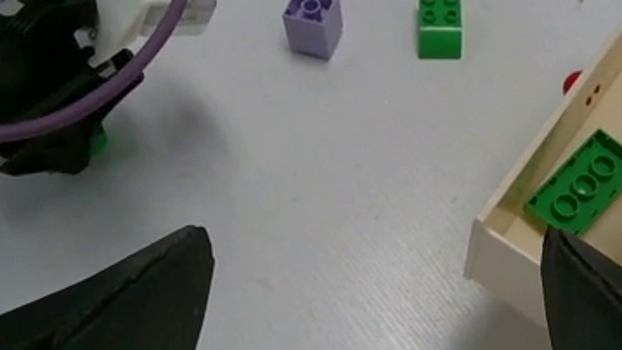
If you sort the small purple lego seen at (312, 16) and the smaller green lego seen at (440, 11) by negative x ascending, which is at index 0, the smaller green lego seen at (440, 11) or the small purple lego seen at (312, 16)?
the smaller green lego
In 'from the camera, the smaller green lego seen at (440, 11) is on the ___ of the small purple lego seen at (312, 16)', which option is incorrect, right or left?
left
